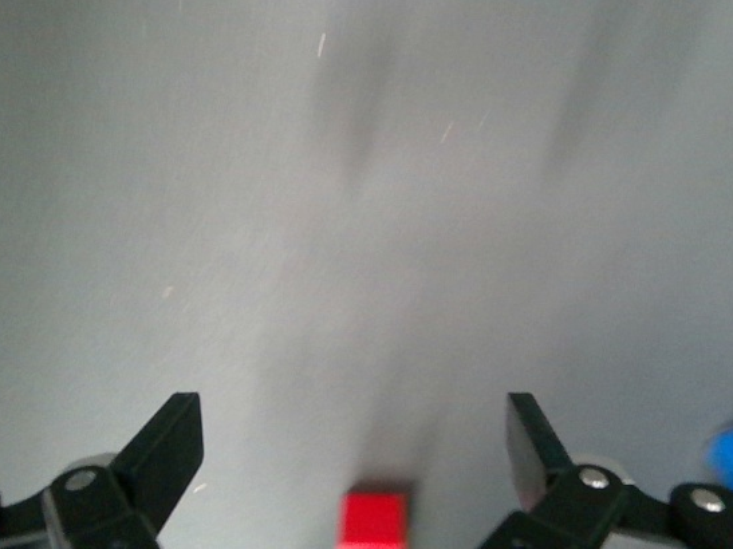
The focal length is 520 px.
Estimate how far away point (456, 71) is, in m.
0.236
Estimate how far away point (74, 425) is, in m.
0.292
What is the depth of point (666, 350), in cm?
28.0
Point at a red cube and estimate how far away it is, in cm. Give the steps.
Position in the image: (371, 516)
Opposite edges: (341, 520), (405, 520)
Apparent span = 405 - 341 = 64 px
Actual span ≈ 3.7 cm
Depth = focal length × actual span / apparent span = 520 × 3.7 / 64 = 30.1 cm
